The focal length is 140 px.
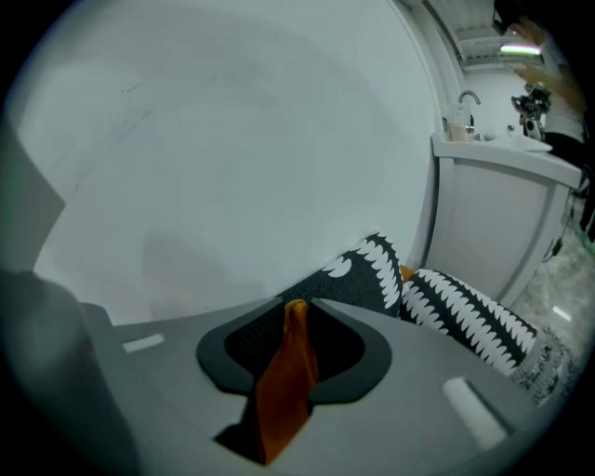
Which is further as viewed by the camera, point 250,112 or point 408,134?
point 408,134

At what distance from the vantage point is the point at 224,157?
5.15 inches

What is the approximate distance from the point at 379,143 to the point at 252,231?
0.265 metres

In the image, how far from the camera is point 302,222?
196 millimetres

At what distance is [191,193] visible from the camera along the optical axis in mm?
128

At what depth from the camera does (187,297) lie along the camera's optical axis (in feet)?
0.518

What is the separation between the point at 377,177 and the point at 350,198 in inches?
3.19

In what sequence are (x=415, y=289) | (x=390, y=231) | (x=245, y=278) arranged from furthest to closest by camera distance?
1. (x=390, y=231)
2. (x=415, y=289)
3. (x=245, y=278)

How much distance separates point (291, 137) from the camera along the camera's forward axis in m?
0.152

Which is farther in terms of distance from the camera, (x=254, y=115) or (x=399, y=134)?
(x=399, y=134)

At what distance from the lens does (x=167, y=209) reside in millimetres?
121

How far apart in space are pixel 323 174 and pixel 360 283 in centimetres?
17.8

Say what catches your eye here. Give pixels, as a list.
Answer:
- white cabinet (502, 215)

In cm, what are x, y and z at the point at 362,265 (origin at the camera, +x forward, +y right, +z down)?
(22.1, 10.8, 5.0)

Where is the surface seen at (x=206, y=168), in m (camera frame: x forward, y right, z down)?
(0.127, -0.097, -0.072)

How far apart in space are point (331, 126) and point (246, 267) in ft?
0.748

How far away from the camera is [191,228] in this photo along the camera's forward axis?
0.139 metres

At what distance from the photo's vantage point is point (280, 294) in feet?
0.706
